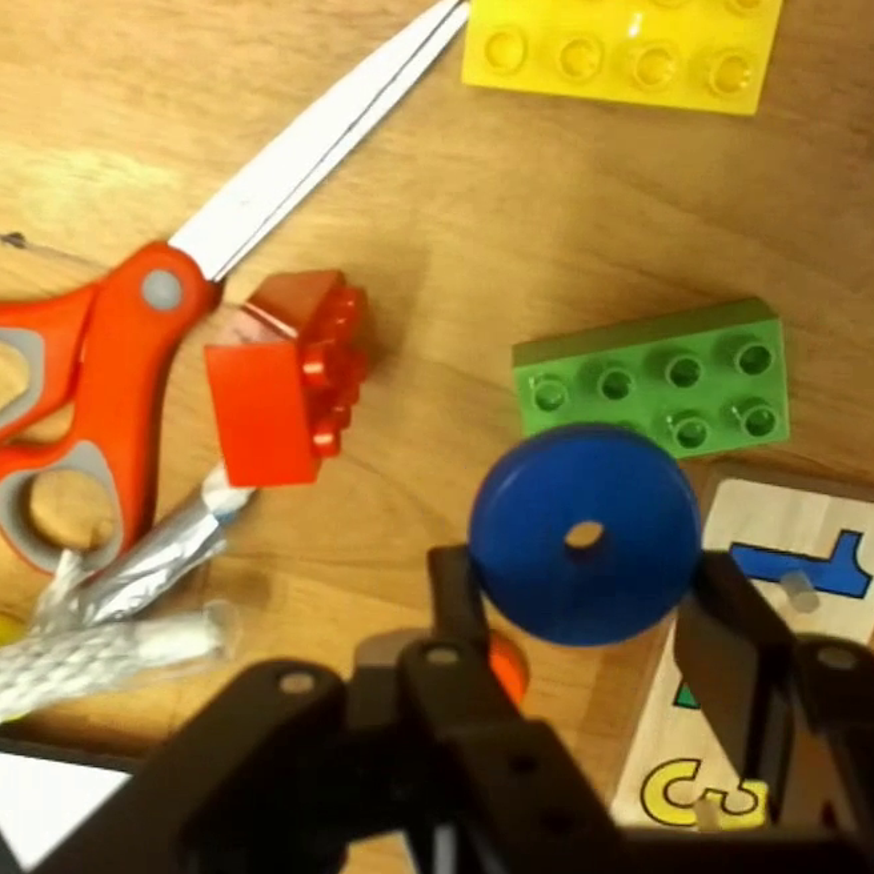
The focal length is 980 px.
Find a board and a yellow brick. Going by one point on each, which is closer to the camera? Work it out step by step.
Board: at (828, 513), depth ≈ 25.7 cm
Yellow brick: at (616, 61), depth ≈ 20.9 cm
Depths: 20.9 < 25.7
Answer: yellow brick
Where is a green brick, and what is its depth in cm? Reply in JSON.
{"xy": [650, 373], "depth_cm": 23.9}
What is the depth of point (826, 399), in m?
0.257
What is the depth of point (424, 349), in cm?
26.2
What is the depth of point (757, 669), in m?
0.134
